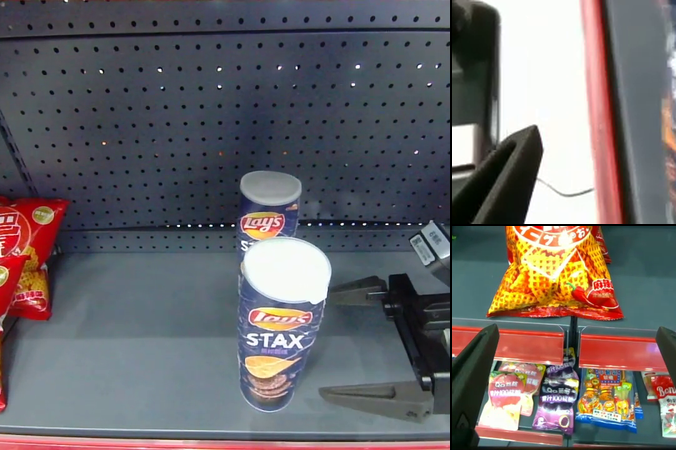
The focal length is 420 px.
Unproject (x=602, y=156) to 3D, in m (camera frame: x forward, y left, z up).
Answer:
(0.276, -0.025, -0.028)

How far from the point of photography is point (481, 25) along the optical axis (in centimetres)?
57.5

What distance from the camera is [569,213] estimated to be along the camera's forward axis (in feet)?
4.127

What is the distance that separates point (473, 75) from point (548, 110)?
3.187 feet

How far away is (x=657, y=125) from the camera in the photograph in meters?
0.277

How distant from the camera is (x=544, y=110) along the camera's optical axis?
4.927 ft

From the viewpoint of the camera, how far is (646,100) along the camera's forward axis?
0.959 feet

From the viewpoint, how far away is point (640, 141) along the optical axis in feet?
0.891

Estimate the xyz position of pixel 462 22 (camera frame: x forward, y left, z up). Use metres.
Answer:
(0.567, 0.115, 0.105)

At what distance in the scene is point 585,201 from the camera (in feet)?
4.160

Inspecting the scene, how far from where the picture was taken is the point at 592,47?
345 mm

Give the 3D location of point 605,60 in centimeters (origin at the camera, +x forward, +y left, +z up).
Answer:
(33.0, -3.2, 3.9)

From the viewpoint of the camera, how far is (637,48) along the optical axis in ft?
1.074
